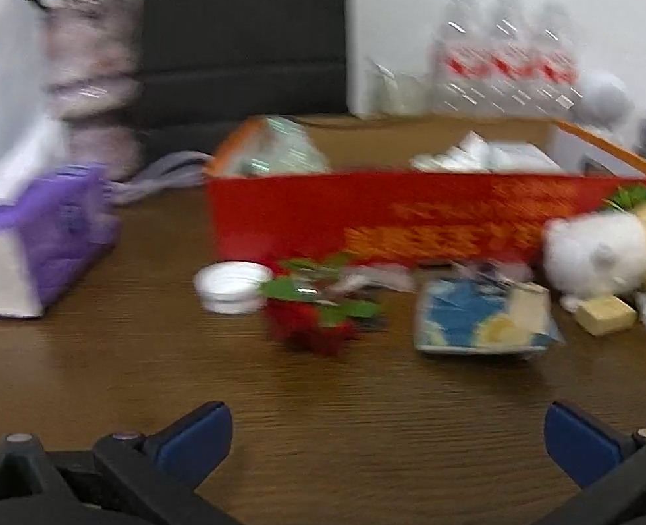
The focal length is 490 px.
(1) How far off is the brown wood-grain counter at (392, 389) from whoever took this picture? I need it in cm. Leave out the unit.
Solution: 21.6
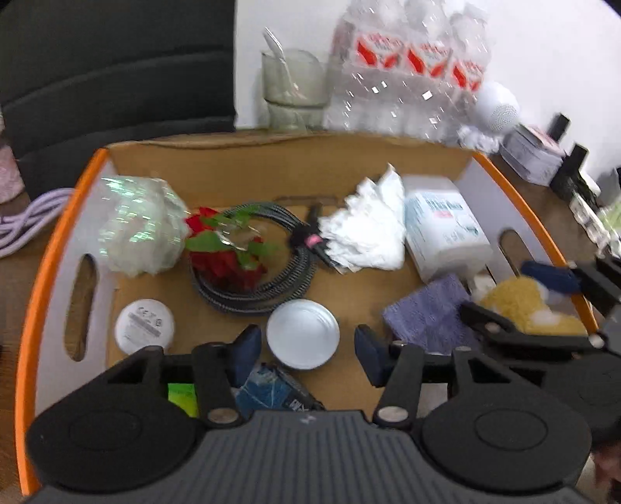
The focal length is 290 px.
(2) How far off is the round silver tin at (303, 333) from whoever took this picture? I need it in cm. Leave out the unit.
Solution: 15.7
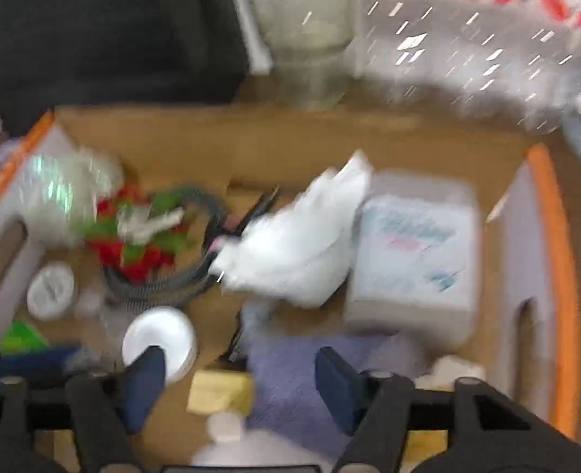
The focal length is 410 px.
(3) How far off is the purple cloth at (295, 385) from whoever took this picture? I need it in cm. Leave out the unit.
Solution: 18.3
